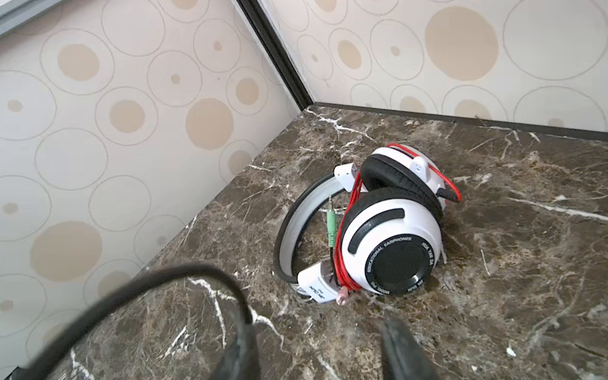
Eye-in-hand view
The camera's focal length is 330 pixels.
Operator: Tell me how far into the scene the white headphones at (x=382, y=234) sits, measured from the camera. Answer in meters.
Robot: Somewhere near 0.300 meters.
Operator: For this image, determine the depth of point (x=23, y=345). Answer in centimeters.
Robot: Approximately 64.8 centimeters.
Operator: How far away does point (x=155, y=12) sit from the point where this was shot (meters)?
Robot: Around 0.616 meters.
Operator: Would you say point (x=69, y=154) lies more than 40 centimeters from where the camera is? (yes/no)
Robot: Yes.
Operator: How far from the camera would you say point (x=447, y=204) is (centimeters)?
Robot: Approximately 39.1 centimeters.
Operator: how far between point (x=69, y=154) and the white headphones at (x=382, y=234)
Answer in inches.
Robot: It comes to 22.8 inches.
